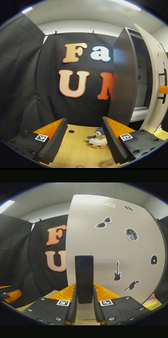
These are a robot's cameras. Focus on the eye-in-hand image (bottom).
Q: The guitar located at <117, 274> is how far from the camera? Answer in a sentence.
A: The distance from the camera to the guitar located at <117, 274> comes out to 0.175 metres.
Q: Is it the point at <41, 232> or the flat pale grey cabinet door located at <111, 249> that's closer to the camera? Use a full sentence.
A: In this photo, of the point at <41, 232> and the flat pale grey cabinet door located at <111, 249>, the one closer to the camera is the flat pale grey cabinet door located at <111, 249>.
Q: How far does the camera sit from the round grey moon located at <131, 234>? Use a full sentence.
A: The camera is separated from the round grey moon located at <131, 234> by 0.183 metres.
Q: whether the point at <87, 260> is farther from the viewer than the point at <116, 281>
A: No
